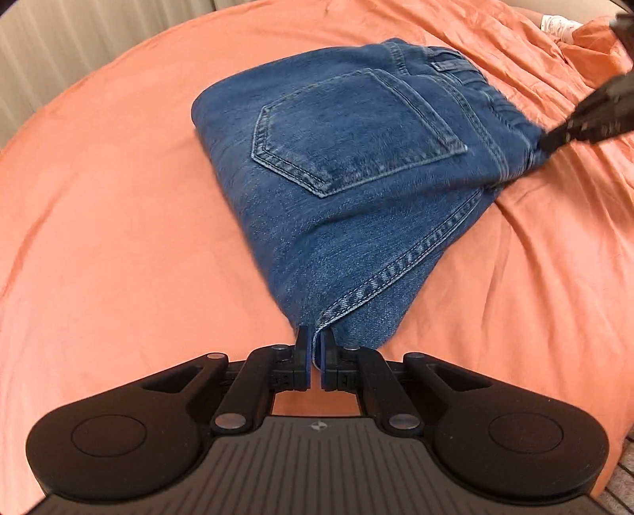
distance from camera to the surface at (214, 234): 7.8 in
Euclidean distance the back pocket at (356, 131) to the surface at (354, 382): 5.8 in
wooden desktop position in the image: no wooden desktop in view
